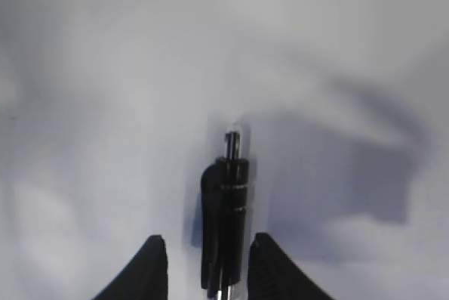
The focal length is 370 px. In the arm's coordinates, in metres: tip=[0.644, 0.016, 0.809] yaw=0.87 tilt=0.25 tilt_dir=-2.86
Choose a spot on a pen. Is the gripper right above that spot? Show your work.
Pen: pixel (225, 179)
Spot straight below the gripper: (207, 238)
Error right in the image: about 0.006 m
Error up in the image: about 0.021 m
Image right, in the arm's axes = (cos(yaw), sin(yaw)) = (cos(0.87), sin(0.87)) = (0.645, 0.764)
Image up, in the arm's axes = (-sin(yaw), cos(yaw)) = (-0.764, 0.645)
Move = error right * image right + error up * image up = 0.006 * (0.645, 0.764) + 0.021 * (-0.764, 0.645) = (-0.012, 0.018) m
Goal = tip + move = (0.644, 0.016) + (-0.012, 0.018) = (0.632, 0.034) m
Length of the move = sqrt((-0.012)^2 + 0.018^2) = 0.022 m
Lined up (within 0.02 m)? 0.022 >= 0.02, so no
